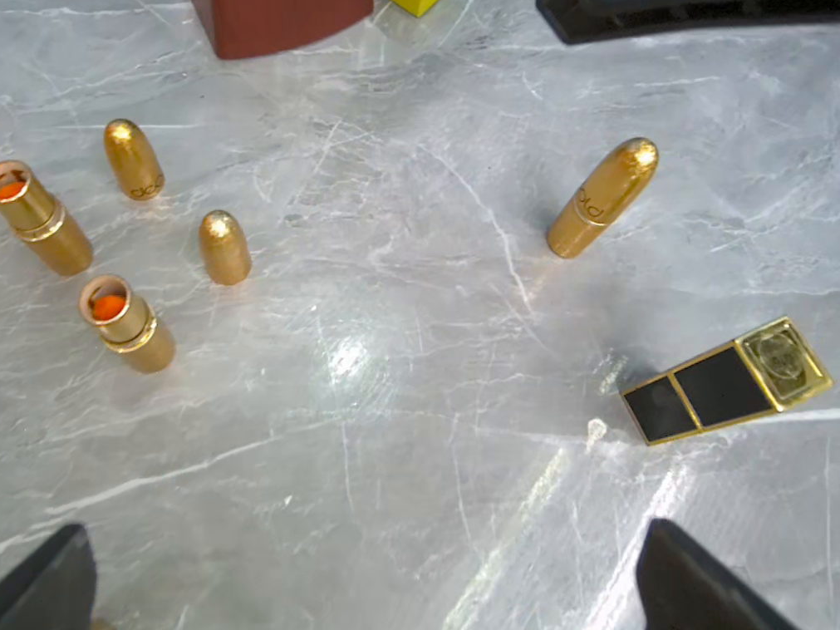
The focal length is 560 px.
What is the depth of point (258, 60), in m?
0.298
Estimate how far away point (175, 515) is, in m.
0.207
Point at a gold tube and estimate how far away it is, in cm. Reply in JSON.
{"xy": [130, 152], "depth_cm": 23.4}
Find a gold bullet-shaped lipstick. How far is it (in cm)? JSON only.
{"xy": [623, 173], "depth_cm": 20.9}
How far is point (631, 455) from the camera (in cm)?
23.1
